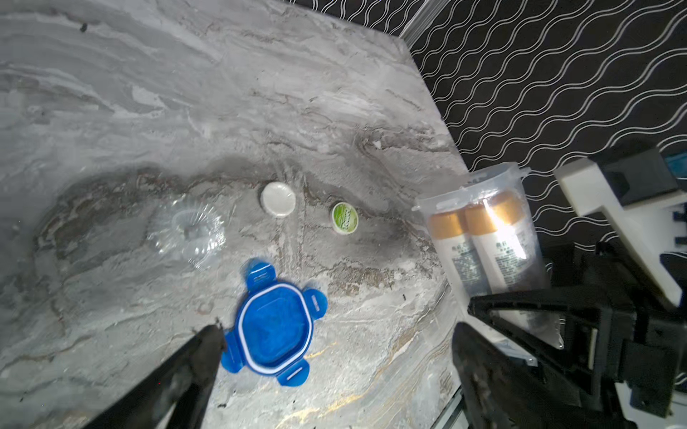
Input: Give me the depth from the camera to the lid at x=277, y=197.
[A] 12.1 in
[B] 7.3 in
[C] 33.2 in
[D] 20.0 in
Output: A
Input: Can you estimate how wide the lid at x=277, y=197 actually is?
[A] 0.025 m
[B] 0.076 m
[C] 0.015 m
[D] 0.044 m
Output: D
